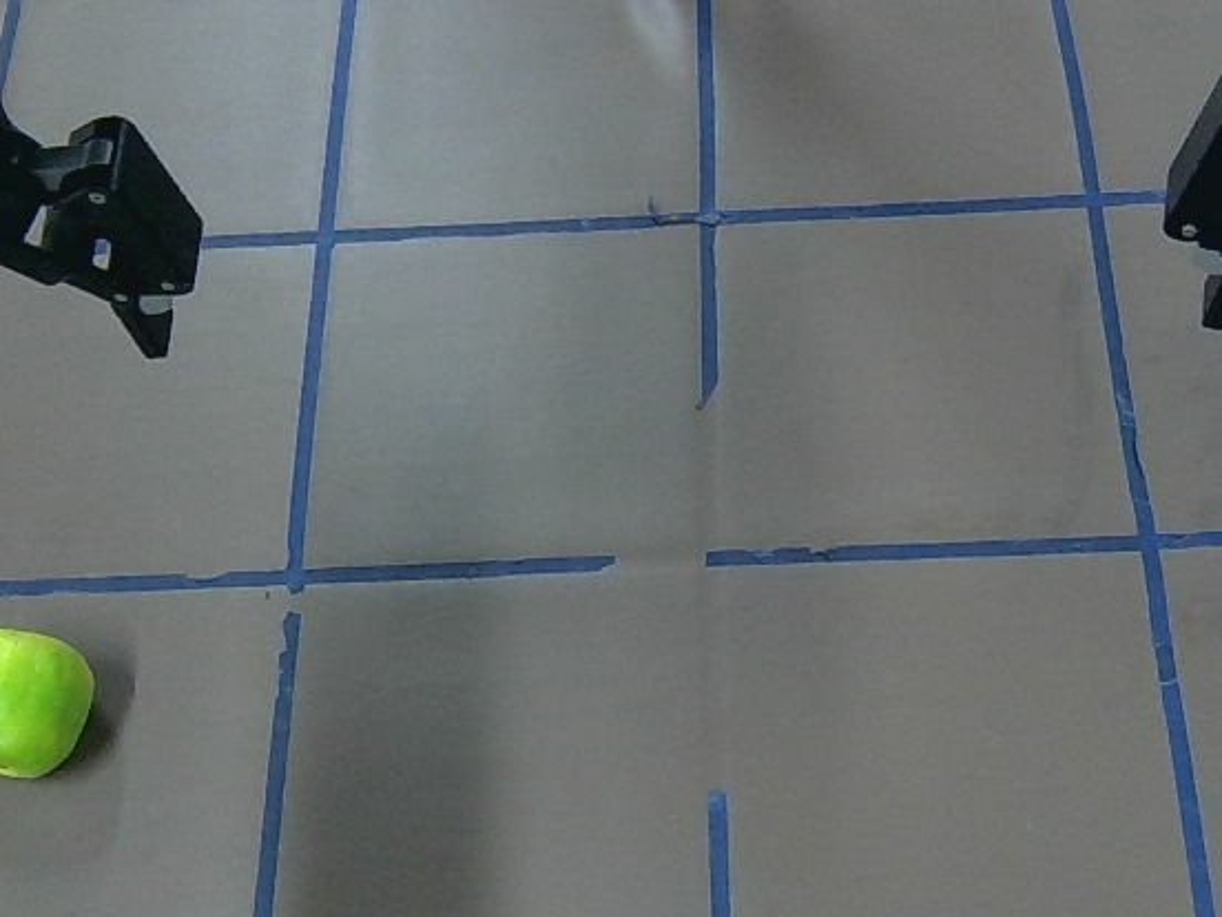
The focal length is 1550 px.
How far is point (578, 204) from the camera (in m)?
0.991
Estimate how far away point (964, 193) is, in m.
0.980
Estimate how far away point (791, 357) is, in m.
0.937
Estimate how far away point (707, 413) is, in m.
0.922
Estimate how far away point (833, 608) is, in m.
0.866
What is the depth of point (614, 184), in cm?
99.6
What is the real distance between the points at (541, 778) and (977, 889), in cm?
23.7
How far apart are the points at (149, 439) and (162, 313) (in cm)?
43.1
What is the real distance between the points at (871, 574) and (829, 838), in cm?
15.4
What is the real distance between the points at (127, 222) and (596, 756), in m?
0.434
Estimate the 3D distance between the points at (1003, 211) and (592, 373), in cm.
28.0
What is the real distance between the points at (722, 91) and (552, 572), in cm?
36.6
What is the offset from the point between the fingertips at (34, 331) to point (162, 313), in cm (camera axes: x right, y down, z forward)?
5.5, -0.2, -2.5
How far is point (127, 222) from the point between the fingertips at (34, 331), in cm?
10.5
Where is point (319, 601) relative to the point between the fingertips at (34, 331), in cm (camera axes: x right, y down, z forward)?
2.6, 10.1, 33.0
